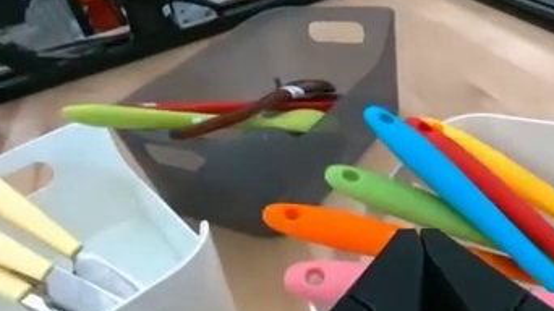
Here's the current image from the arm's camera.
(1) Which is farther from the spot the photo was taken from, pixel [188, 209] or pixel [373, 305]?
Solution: pixel [188, 209]
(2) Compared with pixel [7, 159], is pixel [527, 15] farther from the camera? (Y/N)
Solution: Y
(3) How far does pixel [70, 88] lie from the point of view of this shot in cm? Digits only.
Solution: 70
